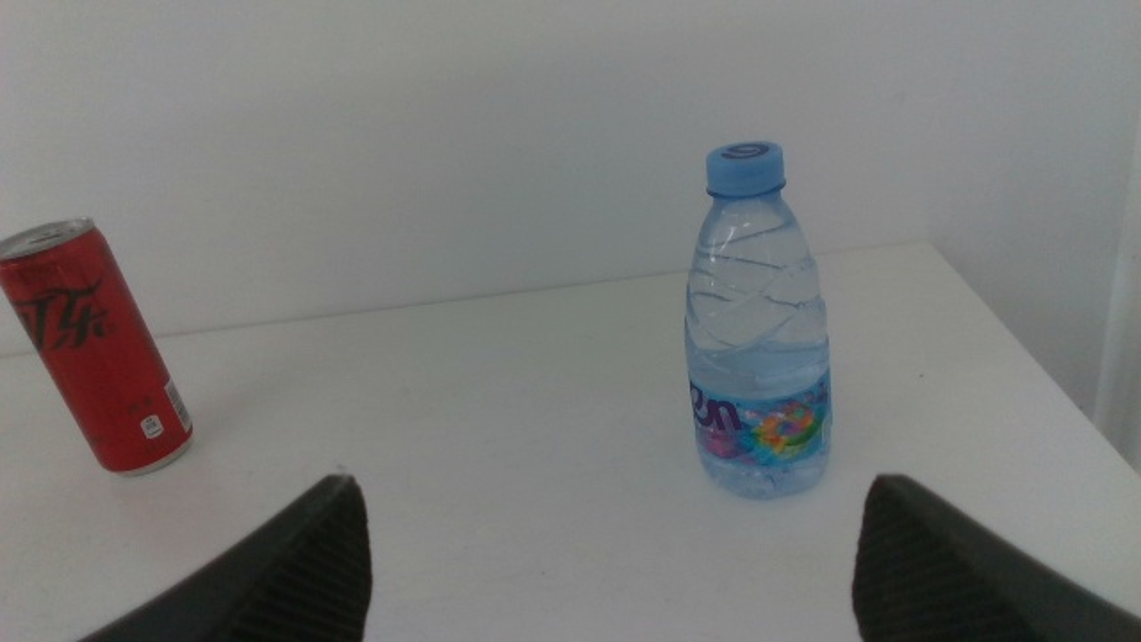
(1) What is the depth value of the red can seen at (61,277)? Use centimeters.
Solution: Around 43.6 cm
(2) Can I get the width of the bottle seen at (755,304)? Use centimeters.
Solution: Around 5.9 cm
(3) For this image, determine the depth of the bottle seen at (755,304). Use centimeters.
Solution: Around 33.0 cm
